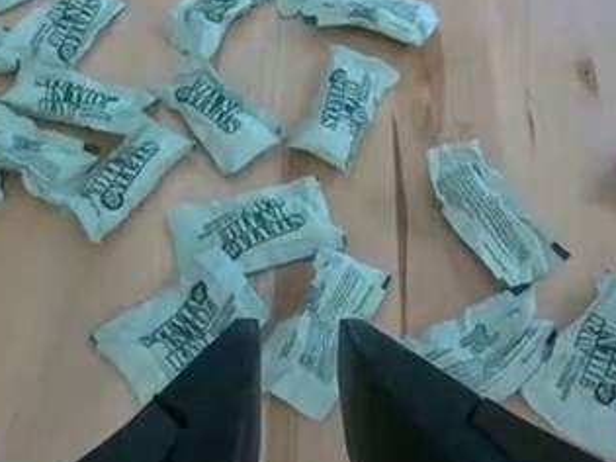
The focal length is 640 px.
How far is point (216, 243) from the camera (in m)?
0.223
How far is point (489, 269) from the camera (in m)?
0.219
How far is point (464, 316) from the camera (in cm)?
21.4
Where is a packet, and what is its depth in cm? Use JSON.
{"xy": [362, 79], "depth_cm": 25.7}
